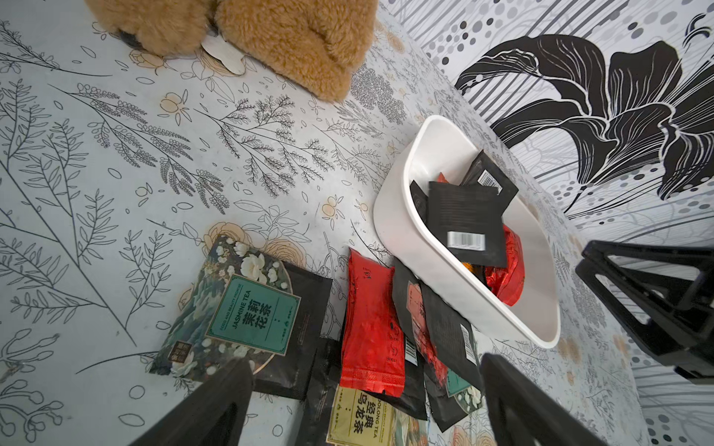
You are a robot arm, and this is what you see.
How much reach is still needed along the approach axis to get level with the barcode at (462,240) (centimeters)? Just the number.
15.0

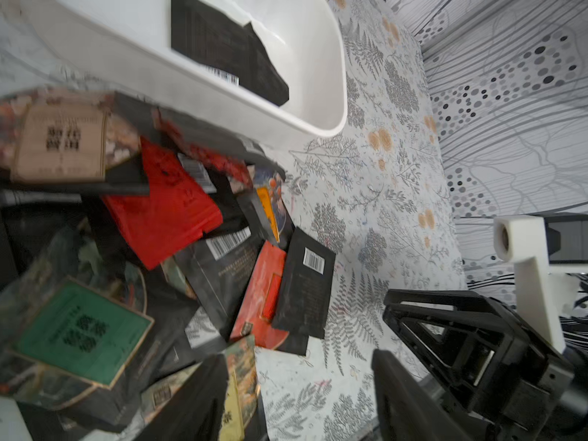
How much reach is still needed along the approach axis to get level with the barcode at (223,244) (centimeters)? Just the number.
10.0

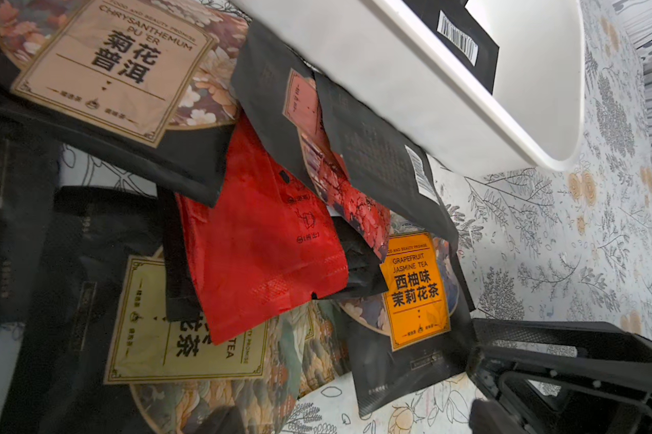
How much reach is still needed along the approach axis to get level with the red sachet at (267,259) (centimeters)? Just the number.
3.3

